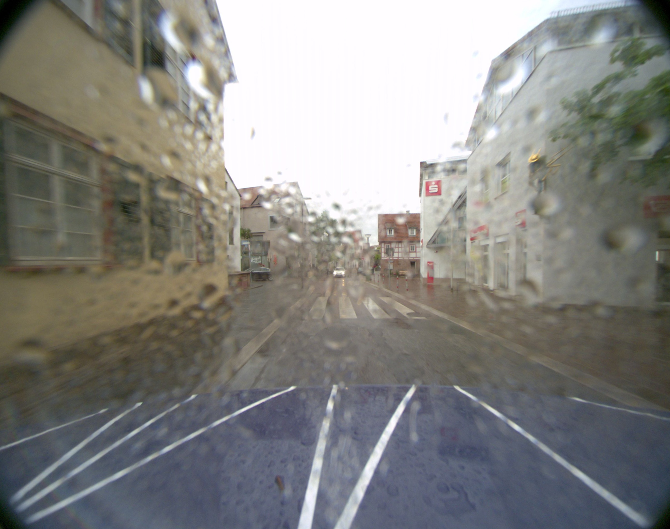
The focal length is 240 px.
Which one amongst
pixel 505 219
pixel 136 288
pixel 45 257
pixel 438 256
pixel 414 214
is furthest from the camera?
pixel 414 214

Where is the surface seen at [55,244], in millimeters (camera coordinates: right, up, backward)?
(-3353, 271, -2807)

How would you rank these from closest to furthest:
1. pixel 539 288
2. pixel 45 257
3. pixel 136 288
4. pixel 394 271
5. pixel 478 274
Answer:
pixel 45 257, pixel 136 288, pixel 539 288, pixel 478 274, pixel 394 271

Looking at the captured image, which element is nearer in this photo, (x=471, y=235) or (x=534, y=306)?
(x=534, y=306)

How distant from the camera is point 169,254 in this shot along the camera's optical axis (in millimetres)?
4649

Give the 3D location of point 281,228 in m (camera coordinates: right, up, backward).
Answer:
(-8.59, 6.00, -36.65)

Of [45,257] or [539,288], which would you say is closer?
[45,257]

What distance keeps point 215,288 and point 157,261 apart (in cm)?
205

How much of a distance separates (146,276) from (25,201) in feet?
5.39

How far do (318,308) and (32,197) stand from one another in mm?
7549

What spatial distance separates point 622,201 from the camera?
7232 millimetres

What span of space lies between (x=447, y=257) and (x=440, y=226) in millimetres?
2587

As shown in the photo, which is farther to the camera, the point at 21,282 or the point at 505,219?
the point at 505,219

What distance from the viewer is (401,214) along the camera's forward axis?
41.4 m

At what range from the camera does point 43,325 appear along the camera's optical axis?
2.56 m

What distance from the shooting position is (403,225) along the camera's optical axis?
3954 cm

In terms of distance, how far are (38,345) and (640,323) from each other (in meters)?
12.9

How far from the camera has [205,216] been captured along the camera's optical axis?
19.3ft

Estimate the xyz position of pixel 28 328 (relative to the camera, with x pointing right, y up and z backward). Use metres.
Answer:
(-3.19, -0.63, -2.43)

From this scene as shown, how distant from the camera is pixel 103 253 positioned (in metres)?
3.25

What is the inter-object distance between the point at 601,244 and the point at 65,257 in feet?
41.1

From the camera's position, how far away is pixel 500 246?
11.3m

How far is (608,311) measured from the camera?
24.3ft
